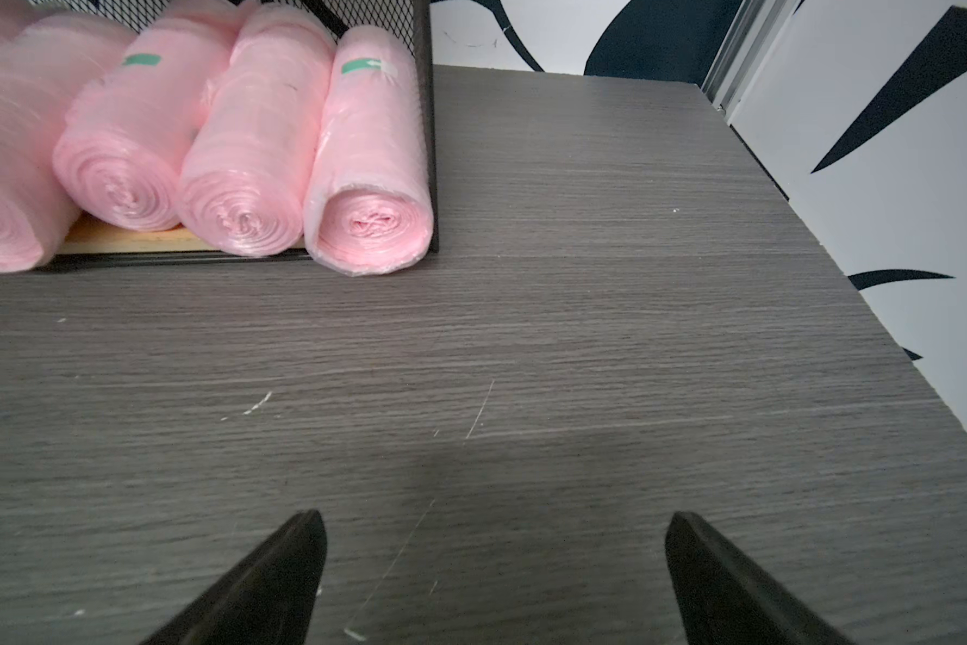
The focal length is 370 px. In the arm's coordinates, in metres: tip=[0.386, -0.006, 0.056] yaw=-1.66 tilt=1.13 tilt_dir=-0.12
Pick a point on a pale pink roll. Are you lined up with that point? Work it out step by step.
Pale pink roll: at (136, 118)
Going straight down, the gripper lands at: (496, 554)
Offset right in the picture ≈ -0.157 m
Offset up in the picture ≈ 0.138 m
Picture right, in the arm's axes = (cos(yaw), sin(yaw)) = (cos(-1.66), sin(-1.66)) = (-0.089, -0.996)
Picture up, in the arm's axes = (-sin(yaw), cos(yaw)) = (0.996, -0.089)
Move = offset right × picture right + offset up × picture up = -0.157 × (-0.089, -0.996) + 0.138 × (0.996, -0.089) = (0.151, 0.144) m
Goal = tip + move = (0.386, -0.006) + (0.151, 0.144) = (0.537, 0.138) m
Length of the move = √(0.151² + 0.144²) = 0.209 m
Lined up (within 0.02 m)? 0.209 ≥ 0.02, so no
